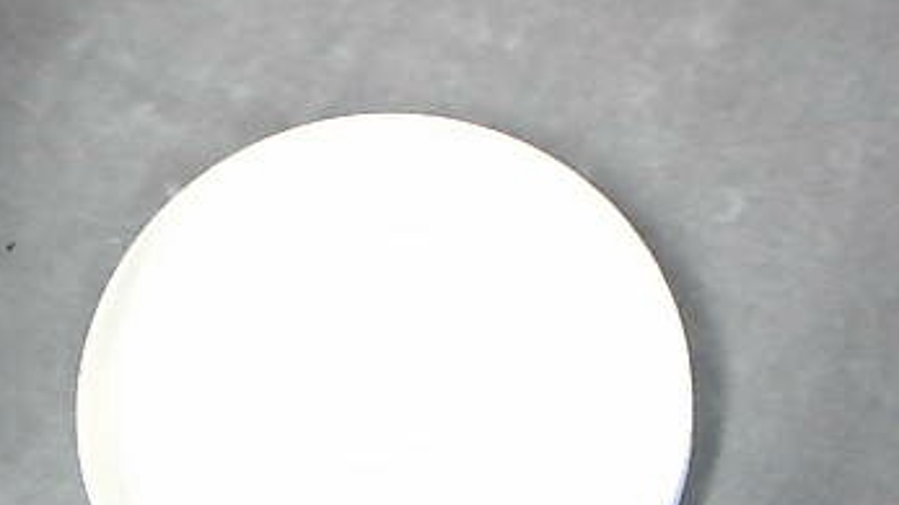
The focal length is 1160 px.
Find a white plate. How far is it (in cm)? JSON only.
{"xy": [384, 384], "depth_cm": 41.3}
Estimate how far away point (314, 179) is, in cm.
44.0
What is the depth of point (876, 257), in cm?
41.4
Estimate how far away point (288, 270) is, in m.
0.431
